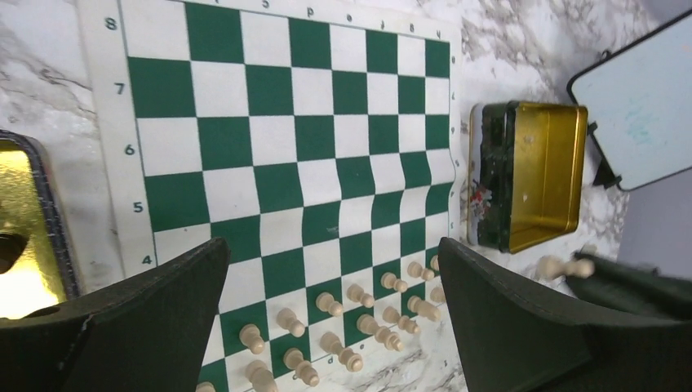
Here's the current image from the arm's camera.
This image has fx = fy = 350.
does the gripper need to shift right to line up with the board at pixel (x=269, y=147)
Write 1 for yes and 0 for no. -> 0
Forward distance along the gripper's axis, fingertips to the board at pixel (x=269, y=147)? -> 0.127 metres
